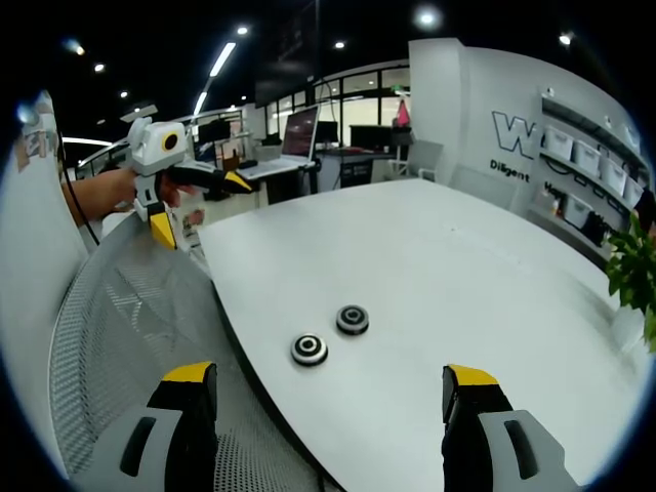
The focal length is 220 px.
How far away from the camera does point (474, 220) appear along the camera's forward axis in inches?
24.66

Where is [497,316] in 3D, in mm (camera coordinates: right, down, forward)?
(282, 96, 277)

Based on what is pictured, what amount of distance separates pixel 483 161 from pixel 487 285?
2076 mm

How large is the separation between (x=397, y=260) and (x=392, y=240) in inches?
3.36

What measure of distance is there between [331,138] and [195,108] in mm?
3152

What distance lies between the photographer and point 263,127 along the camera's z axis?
3.95 m

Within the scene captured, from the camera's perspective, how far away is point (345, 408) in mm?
186

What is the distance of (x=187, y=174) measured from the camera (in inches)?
9.48

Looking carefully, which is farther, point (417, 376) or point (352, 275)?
point (352, 275)

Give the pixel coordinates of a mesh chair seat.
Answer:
[134, 328]

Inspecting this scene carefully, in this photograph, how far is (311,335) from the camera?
24.6cm

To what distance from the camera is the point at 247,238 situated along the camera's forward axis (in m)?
0.49

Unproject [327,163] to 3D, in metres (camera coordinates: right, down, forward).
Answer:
(-0.035, -0.993, 2.086)

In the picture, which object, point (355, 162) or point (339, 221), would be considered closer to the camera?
point (339, 221)

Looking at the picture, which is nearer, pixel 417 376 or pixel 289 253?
pixel 417 376

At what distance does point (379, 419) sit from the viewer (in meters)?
0.17

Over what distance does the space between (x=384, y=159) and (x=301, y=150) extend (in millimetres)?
1741

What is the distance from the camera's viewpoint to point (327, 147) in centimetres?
245.5
